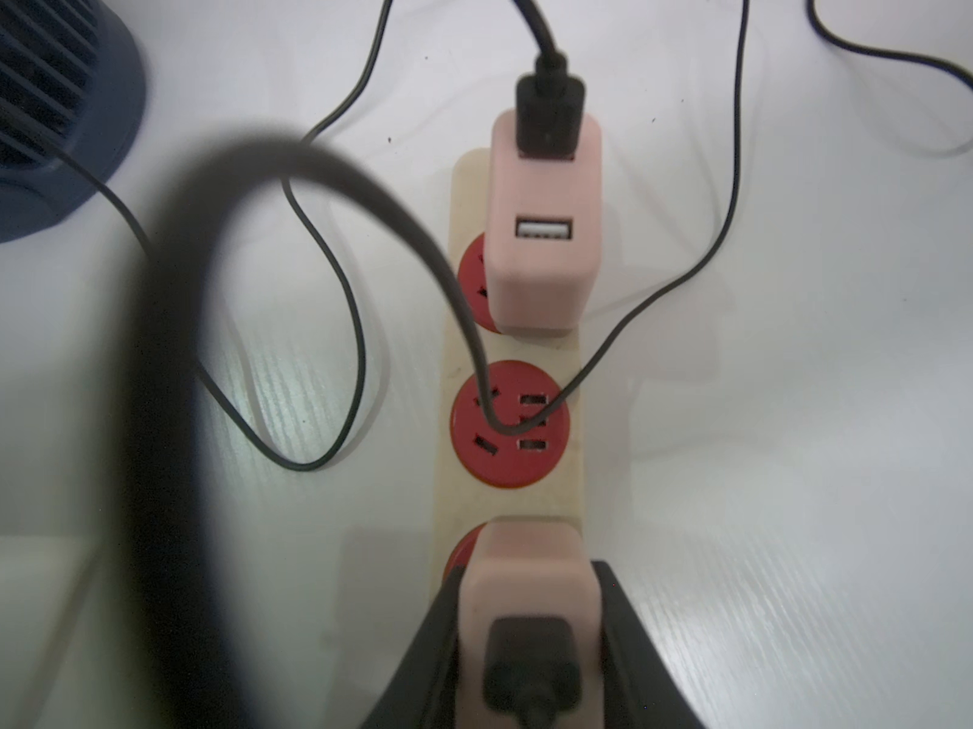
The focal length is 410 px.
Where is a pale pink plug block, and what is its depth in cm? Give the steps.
Location: (540, 271)
Endpoints: (486, 220), (602, 227)
Size in pixels = √((602 - 486)² + (227 - 220)²) = 116 px
Actual size ≈ 2.5 cm
Distance from the camera = focal length · actual size / size in pixels = 410 · 2.5 / 116 = 8.8 cm
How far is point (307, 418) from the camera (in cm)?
15.2
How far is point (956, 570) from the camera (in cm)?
14.0
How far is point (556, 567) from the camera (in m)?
0.074
